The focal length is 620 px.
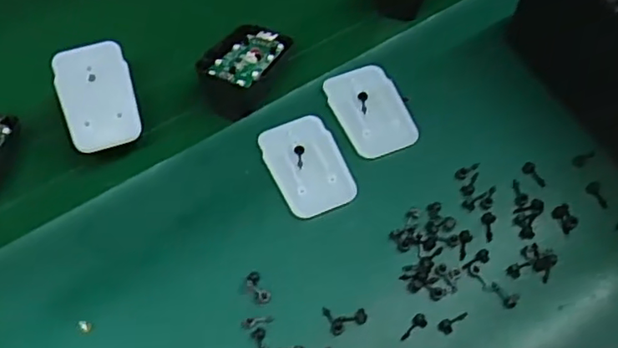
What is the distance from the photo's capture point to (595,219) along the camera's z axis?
0.378 metres

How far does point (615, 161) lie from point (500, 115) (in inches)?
3.08

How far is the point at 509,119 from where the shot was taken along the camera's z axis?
1.380 feet

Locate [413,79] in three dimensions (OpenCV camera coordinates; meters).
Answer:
(0.073, -0.066, 0.435)

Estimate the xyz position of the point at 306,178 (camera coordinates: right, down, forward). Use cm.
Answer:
(-0.1, 0.3, 38.8)

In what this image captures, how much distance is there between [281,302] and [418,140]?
0.138 meters

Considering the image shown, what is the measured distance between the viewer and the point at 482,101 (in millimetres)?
427

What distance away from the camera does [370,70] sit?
17.05 inches

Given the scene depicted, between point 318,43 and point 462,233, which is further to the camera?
point 318,43

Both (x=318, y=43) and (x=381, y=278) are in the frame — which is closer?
(x=381, y=278)

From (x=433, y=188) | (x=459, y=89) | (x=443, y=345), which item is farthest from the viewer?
(x=459, y=89)

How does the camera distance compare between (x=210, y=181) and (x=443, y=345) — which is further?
(x=210, y=181)

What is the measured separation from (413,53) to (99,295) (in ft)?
0.868

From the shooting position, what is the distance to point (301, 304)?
35.2 centimetres

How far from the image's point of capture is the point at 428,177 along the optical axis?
1.286 ft

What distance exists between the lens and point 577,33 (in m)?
0.417

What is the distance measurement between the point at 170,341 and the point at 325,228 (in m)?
0.109

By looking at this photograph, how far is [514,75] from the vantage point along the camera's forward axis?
0.438 meters

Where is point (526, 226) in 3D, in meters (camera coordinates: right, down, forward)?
(0.133, 0.032, 0.379)

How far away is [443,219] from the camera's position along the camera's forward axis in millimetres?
377

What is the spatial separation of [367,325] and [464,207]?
0.320 feet

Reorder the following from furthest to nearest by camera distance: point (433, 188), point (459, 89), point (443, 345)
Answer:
point (459, 89) > point (433, 188) > point (443, 345)

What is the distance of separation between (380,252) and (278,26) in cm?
19.4
